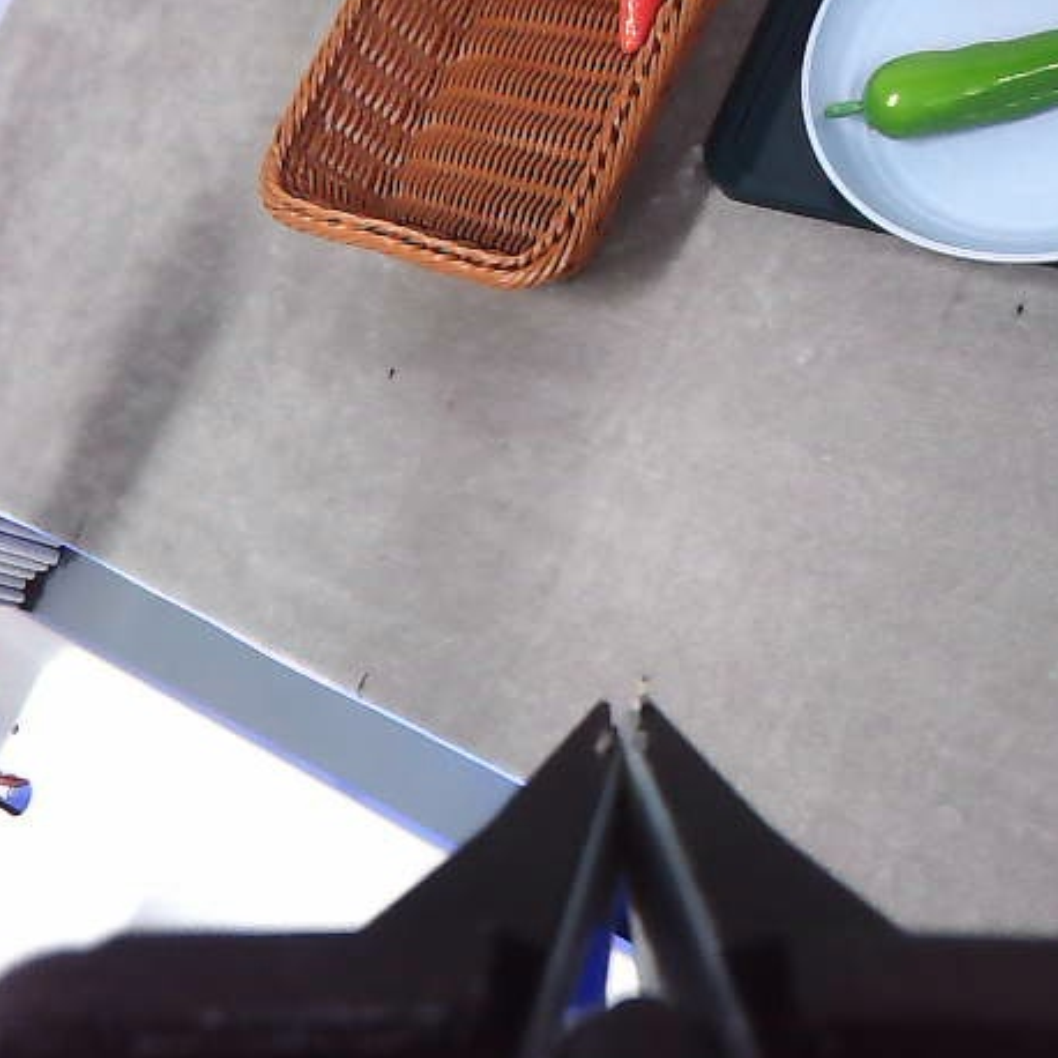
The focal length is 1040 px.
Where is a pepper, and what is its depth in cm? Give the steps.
Pixel: (1033, 72)
Edge pixels: (1027, 36), (1047, 109)
Span in the image = √((1047 − 1027)² + (109 − 36)²) = 76 px
Real span ≈ 2.9 cm
Distance = focal length × real span / span in the image = 1040 × 2.9 / 76 = 39.7 cm
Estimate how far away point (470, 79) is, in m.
0.55
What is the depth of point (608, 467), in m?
0.47
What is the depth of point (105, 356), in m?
0.62
